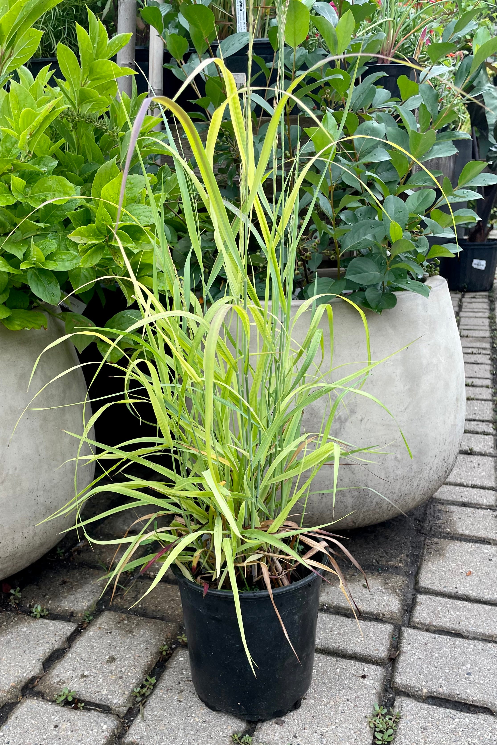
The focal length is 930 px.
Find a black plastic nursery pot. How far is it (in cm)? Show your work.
Position in the image: (263, 644)
Opposite edges: (172, 567), (309, 682)
Apparent span = sqrt((309 - 172)^2 + (682 - 567)^2) = 179 px
True span ≈ 26.3 cm
Depth = focal length * true span / apparent span = 930 * 26.3 / 179 = 136.6 cm
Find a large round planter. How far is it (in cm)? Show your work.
Position in the image: (405, 395)
Opposite edges: (362, 525), (429, 279)
Apparent span = sqrt((429 - 362)^2 + (525 - 279)^2) = 255 px
True span ≈ 46.6 cm
Depth = focal length * true span / apparent span = 930 * 46.6 / 255 = 170.0 cm
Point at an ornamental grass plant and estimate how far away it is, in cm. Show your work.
Position in the image: (226, 386)
Opposite edges: (226, 68), (249, 658)
Apparent span = sqrt((249 - 226)^2 + (658 - 68)^2) = 590 px
True span ≈ 86.1 cm
Depth = focal length * true span / apparent span = 930 * 86.1 / 590 = 135.7 cm
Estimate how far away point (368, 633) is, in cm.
157.5
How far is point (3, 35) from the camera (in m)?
1.45
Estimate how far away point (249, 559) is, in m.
1.33
